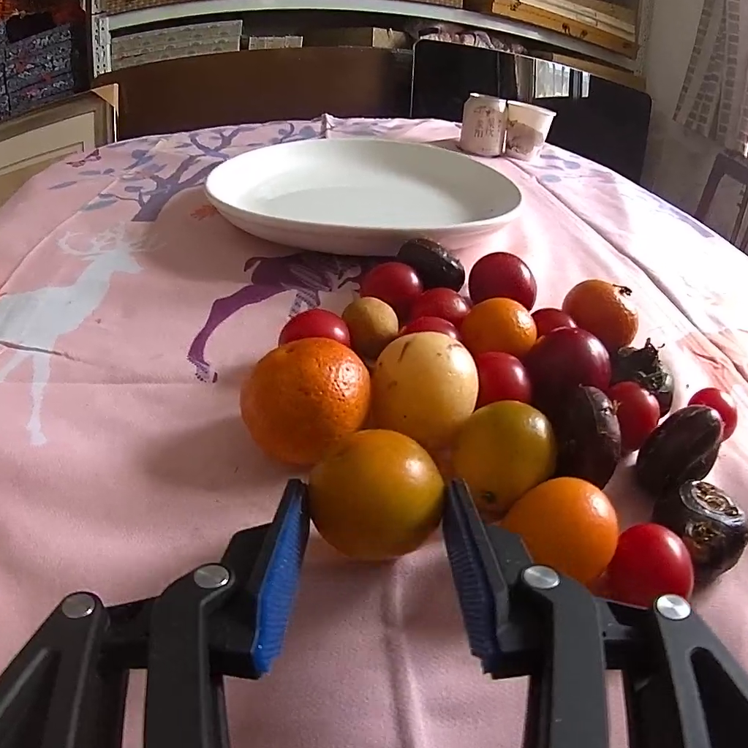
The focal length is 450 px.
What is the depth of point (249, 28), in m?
1.01
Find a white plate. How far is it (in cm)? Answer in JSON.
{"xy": [338, 195], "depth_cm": 37.1}
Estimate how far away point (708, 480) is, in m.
0.16
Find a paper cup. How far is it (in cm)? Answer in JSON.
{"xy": [529, 123], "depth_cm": 54.4}
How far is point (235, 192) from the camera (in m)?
0.33
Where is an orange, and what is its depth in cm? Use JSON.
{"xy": [306, 397], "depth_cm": 14.3}
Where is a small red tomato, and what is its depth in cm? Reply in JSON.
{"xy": [651, 562], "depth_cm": 10.7}
